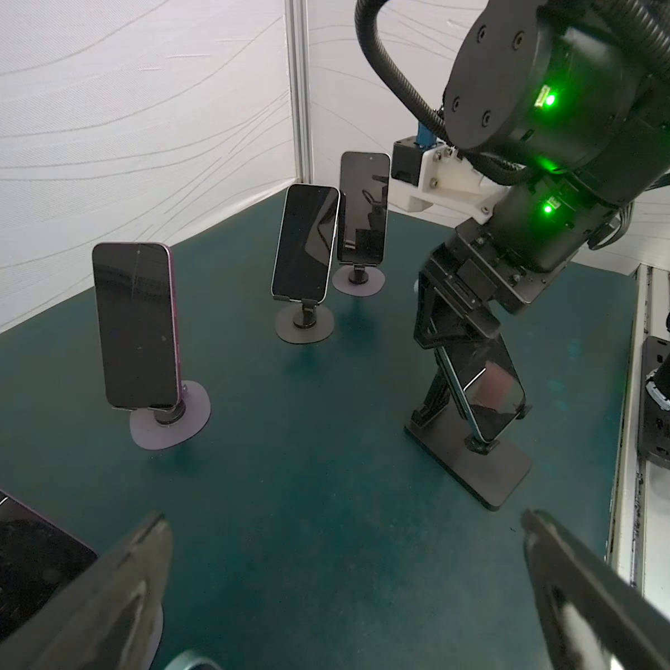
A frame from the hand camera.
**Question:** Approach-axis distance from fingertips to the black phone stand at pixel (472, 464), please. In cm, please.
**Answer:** 20.5 cm

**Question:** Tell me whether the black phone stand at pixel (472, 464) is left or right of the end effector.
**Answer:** Right

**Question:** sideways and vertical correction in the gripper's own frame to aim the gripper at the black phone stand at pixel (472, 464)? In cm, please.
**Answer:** Right: 12.1 cm / down: 19.0 cm

